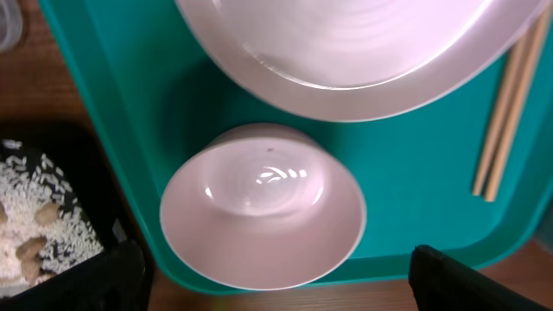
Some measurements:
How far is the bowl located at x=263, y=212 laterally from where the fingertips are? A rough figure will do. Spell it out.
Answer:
left one centimetre
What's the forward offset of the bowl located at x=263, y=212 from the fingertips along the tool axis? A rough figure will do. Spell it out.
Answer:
eleven centimetres
